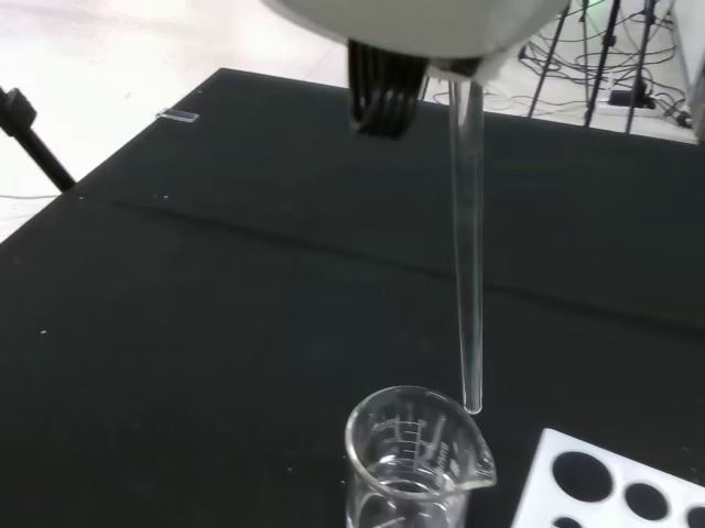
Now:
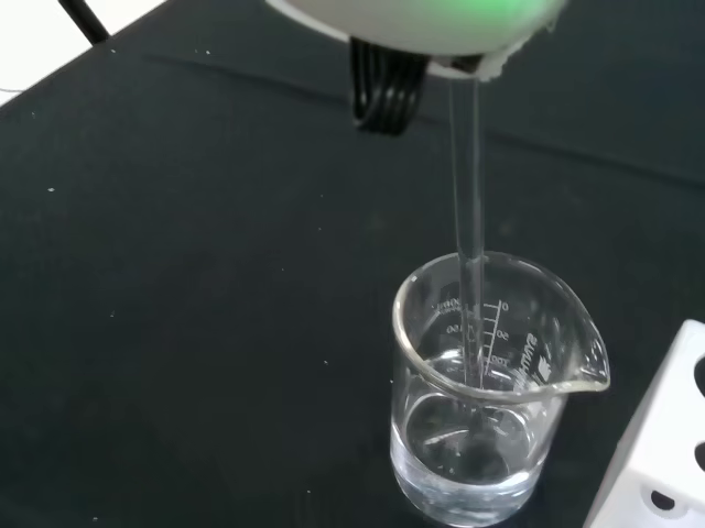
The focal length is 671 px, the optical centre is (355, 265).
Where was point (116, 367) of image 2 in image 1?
[117, 487]
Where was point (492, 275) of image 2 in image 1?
[415, 401]
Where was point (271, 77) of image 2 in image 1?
[223, 219]
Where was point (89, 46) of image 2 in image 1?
[59, 194]
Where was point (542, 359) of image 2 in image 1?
[452, 460]
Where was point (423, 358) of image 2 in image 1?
[366, 465]
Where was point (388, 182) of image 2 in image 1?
[327, 310]
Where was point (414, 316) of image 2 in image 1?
[360, 433]
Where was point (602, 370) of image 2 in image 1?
[490, 471]
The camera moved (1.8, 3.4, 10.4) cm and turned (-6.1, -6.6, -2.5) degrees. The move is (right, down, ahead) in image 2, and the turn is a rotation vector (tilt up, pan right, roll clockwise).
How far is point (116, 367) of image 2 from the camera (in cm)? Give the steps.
In image 1: (117, 487)
Lens distortion: small
With the camera's turn undone = (117, 487) rotated by (6.1, 6.6, 2.5) degrees = (199, 396)
Disparity in x = 199 − 116 = 83 px
Pixels from centre = 199 − 355 = -156 px
Depth = (focal length × move right − pixels from centre × move ahead) ÷ disparity = (671 × 1.8 − (-156) × 10.4) ÷ 83 = (1207.8 − (-1622.4)) ÷ 83 = 2830.2 ÷ 83 = 34.1 cm
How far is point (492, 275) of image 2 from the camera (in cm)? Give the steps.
In image 1: (415, 401)
Lens distortion: small
With the camera's turn undone = (415, 401) rotated by (6.1, 6.6, 2.5) degrees = (488, 334)
Disparity in y = 334 − 275 = 59 px
Pixels from centre = 334 − 265 = 69 px
Depth = (focal length × move down − pixels from centre × move ahead) ÷ disparity = (671 × 3.4 − 69 × 10.4) ÷ 59 = (2281.4 − 717.6) ÷ 59 = 1563.8 ÷ 59 = 26.5 cm
